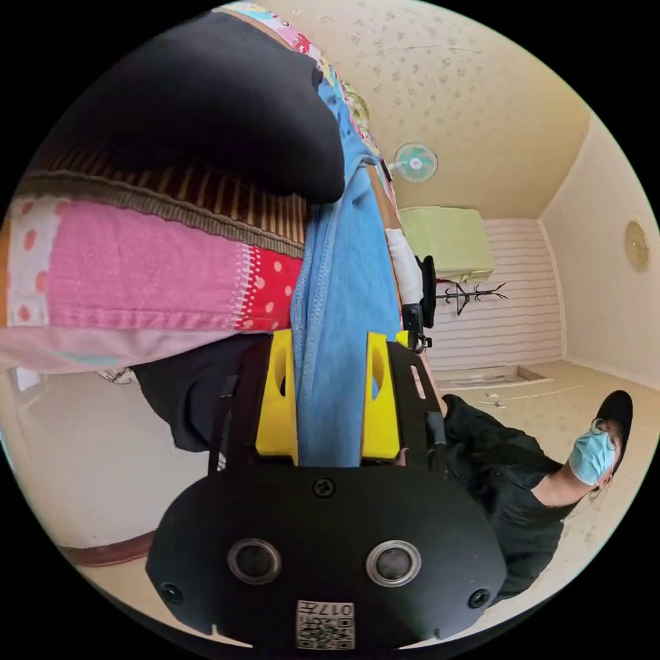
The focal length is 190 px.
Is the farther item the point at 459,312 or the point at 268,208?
the point at 459,312

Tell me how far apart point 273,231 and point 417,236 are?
2.98 meters

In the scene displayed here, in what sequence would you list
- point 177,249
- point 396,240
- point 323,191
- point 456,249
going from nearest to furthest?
point 177,249 < point 323,191 < point 396,240 < point 456,249

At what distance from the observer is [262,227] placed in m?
0.17

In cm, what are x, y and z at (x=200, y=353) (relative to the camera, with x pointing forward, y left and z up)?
(16.4, 13.0, -1.5)

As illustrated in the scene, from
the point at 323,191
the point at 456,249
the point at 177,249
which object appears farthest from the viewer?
the point at 456,249

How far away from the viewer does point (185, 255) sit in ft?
0.34

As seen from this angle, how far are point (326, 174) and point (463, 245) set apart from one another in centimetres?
316.1

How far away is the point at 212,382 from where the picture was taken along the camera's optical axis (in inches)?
6.52

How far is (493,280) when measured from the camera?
2503 mm

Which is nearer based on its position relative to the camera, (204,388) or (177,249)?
(177,249)

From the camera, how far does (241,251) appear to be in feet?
0.48

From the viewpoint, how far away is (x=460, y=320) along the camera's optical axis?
2853mm

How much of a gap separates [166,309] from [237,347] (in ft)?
0.28

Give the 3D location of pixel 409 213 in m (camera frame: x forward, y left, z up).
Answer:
(2.450, -1.148, 1.871)

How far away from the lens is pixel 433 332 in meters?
3.06

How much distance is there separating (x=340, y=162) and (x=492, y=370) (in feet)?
12.25

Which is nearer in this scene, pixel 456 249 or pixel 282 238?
pixel 282 238

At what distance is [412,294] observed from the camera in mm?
936

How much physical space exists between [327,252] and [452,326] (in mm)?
3399

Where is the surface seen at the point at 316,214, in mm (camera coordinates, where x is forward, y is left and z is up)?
(218, 21, 157)

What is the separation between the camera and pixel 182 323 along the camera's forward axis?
120mm

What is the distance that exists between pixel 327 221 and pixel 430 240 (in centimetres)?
294.5
